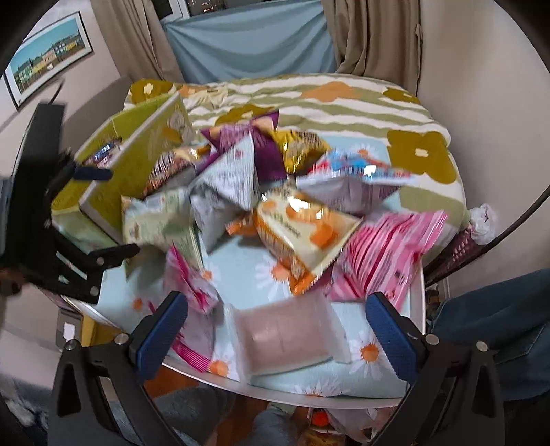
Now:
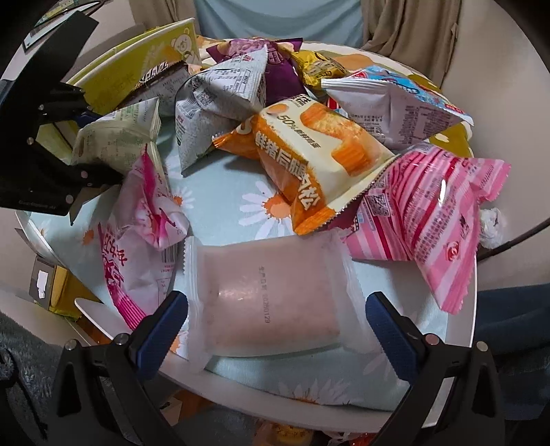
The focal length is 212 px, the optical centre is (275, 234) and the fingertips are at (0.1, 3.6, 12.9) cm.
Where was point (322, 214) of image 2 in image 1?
[309, 279]
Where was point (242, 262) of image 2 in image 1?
[264, 318]
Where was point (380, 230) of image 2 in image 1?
[349, 282]
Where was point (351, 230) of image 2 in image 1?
[330, 285]
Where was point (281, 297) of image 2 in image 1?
[290, 336]
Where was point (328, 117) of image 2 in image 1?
[305, 209]
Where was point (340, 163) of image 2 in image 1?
[315, 244]
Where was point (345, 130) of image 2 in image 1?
[318, 217]
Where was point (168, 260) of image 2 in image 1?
[209, 317]
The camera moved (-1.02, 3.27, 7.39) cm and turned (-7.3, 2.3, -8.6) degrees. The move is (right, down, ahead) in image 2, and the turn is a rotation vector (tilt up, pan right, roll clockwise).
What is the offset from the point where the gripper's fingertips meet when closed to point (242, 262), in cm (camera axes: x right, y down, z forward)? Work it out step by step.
Same point in image 1: (264, 318)
Lens distortion: too large to triangulate
Depth by eye ≈ 11.7 cm
Right of the camera = (x - centre x) × depth / focal length = (242 - 275) × 11.7 / 212 = -1.8 cm
Down from the camera = (y - centre y) × depth / focal length = (262 - 234) × 11.7 / 212 = 1.5 cm
Offset = (right, down, depth) - fingertips = (-1.8, 1.5, 11.7) - (0.1, 3.6, 12.9) = (-1.9, -2.1, -1.2) cm
Is that point where the fingertips would close? no
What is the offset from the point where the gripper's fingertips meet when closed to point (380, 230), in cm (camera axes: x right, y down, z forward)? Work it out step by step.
Same point in image 1: (349, 282)
Lens distortion: too large to triangulate
Depth by eye ≈ 11.7 cm
Right of the camera ≈ 6.3 cm
Down from the camera ≈ -0.3 cm
Offset = (right, down, depth) - fingertips = (6.3, -0.3, 11.7) - (0.1, 3.6, 12.9) = (6.2, -3.9, -1.2) cm
Is that point where the fingertips would close? no
